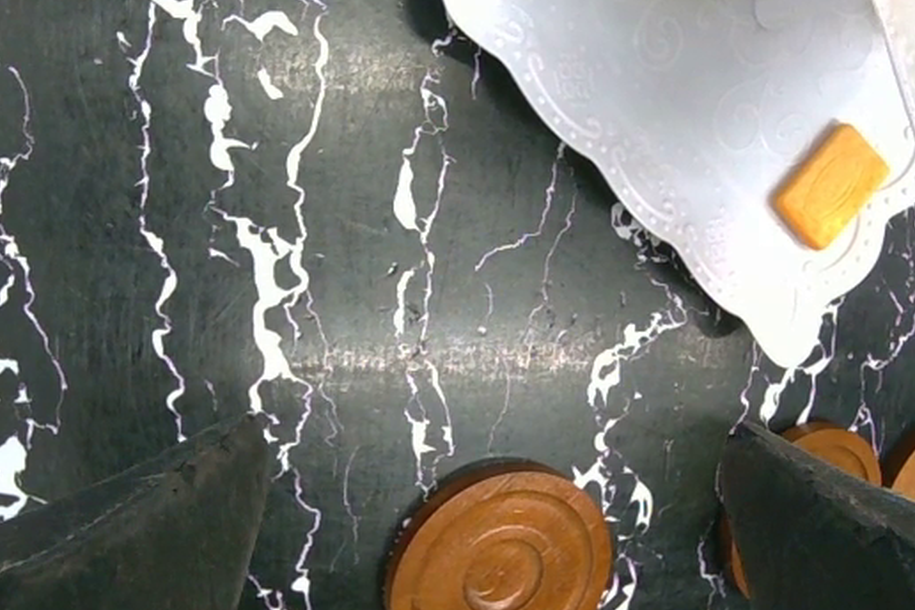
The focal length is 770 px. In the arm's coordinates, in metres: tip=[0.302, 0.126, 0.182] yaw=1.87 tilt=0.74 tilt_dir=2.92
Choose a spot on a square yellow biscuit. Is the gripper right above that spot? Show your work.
Square yellow biscuit: at (839, 176)
Going straight down, the gripper lands at: (319, 287)
Offset right in the image: about 0.246 m
Offset up in the image: about 0.039 m
Image right, in the arm's axes = (cos(yaw), sin(yaw)) = (cos(1.87), sin(1.87)) = (-0.295, 0.956)
Image up, in the arm's axes = (-sin(yaw), cos(yaw)) = (-0.956, -0.295)
Move = offset right * image right + offset up * image up = 0.246 * (-0.295, 0.956) + 0.039 * (-0.956, -0.295) = (-0.110, 0.224) m
Target = tip + move = (0.302, 0.126) + (-0.110, 0.224) = (0.192, 0.350) m
Distance to move = sqrt((-0.110)^2 + 0.224^2) = 0.250 m
Lined up (within 0.02 m)? 0.250 >= 0.02, so no
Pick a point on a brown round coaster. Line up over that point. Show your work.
Brown round coaster: at (499, 571)
Going straight down, the gripper lands at: (319, 287)
Offset right in the image: about 0.074 m
Offset up in the image: about -0.139 m
Image right, in the arm's axes = (cos(yaw), sin(yaw)) = (cos(1.87), sin(1.87)) = (-0.295, 0.956)
Image up, in the arm's axes = (-sin(yaw), cos(yaw)) = (-0.956, -0.295)
Move = offset right * image right + offset up * image up = 0.074 * (-0.295, 0.956) + (-0.139) * (-0.956, -0.295) = (0.111, 0.112) m
Target = tip + move = (0.302, 0.126) + (0.111, 0.112) = (0.413, 0.238) m
Distance to move = sqrt(0.111^2 + 0.112^2) = 0.158 m
Lined up to begin with (within 0.02 m)? 0.158 >= 0.02, so no
